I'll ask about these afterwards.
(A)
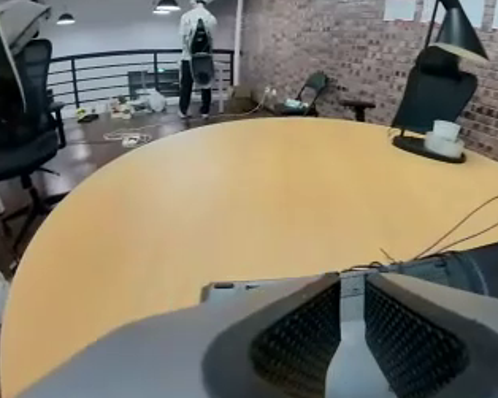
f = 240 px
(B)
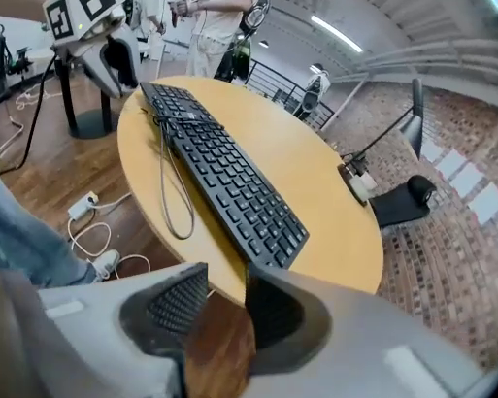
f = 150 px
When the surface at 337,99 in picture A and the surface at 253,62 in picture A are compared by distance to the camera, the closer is the surface at 337,99 in picture A.
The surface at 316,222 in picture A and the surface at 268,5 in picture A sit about 4.1 metres from each other.
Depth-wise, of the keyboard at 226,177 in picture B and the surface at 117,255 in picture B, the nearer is the keyboard at 226,177 in picture B.
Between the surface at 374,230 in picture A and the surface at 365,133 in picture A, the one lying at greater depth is the surface at 365,133 in picture A.
